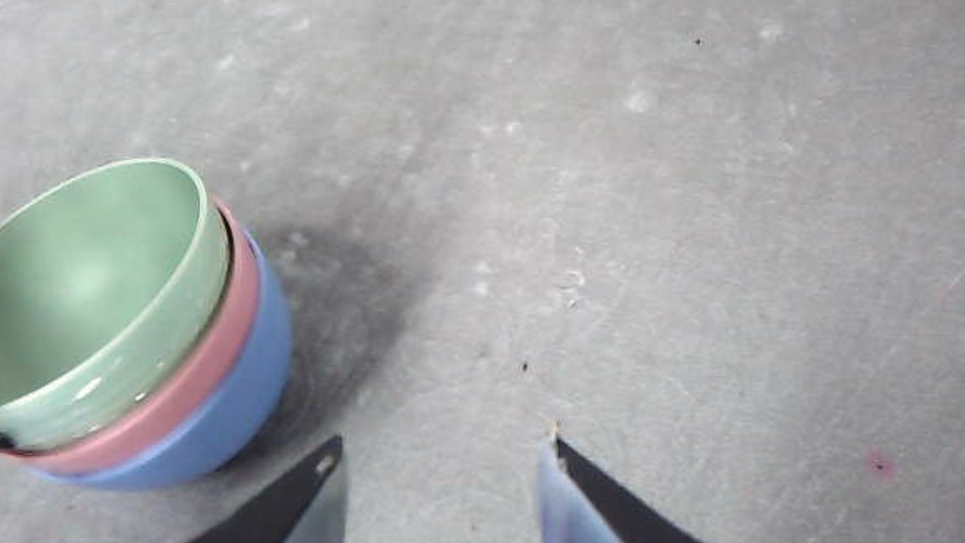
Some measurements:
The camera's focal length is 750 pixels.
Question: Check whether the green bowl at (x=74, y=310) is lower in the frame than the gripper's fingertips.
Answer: no

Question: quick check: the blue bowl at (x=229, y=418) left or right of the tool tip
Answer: left

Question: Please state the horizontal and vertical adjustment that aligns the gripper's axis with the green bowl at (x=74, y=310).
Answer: left 18.7 centimetres and down 6.7 centimetres

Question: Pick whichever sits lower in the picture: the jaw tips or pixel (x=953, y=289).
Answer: the jaw tips

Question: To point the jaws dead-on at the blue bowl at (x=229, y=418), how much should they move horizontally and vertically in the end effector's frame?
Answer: left 9.0 centimetres and down 8.4 centimetres

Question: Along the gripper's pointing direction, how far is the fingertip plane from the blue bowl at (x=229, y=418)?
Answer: 16.1 centimetres

